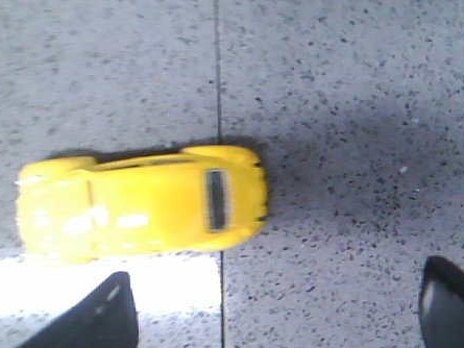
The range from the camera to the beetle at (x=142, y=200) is 20.2 cm.
